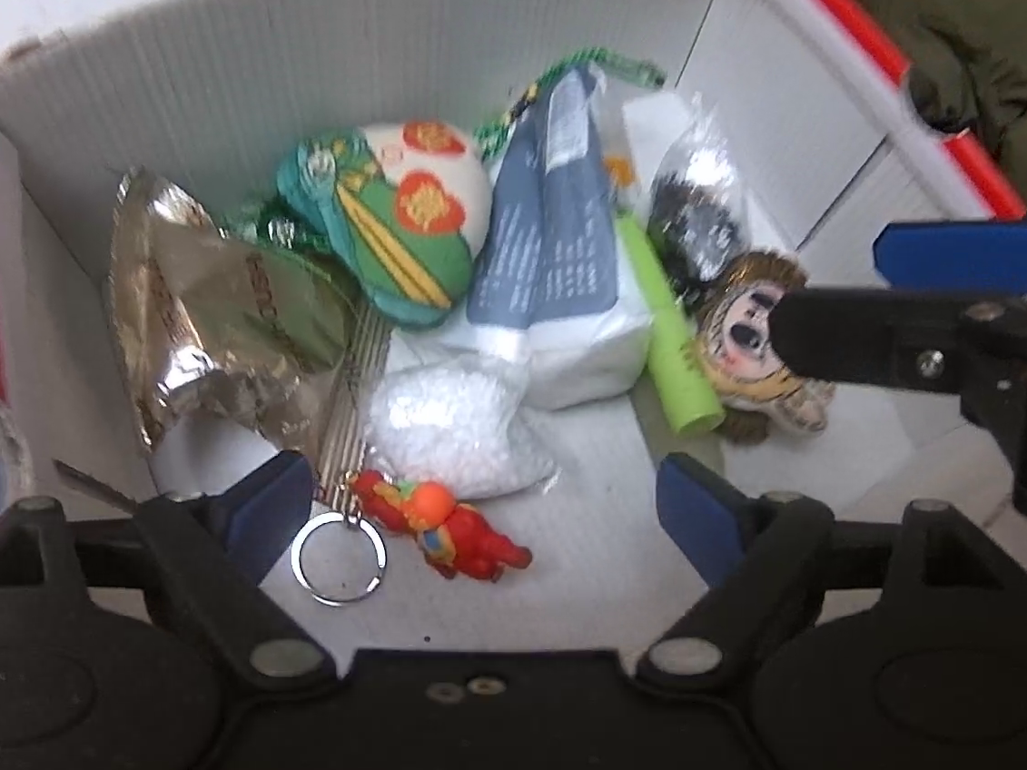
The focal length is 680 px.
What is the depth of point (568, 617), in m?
0.20
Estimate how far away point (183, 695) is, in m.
0.05
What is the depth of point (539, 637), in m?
0.20
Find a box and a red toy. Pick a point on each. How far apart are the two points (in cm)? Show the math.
Box: pixel (197, 85), depth: about 18.8 cm
Red toy: pixel (455, 536), depth: about 17.9 cm
Gap in the image plane: about 15.4 cm
Depth gap = 18.8 - 17.9 = 0.9 cm
Distance = sqrt(gap in the image plane^2 + depth gap^2) = sqrt(15.4^2 + 0.9^2) = 15.4 cm
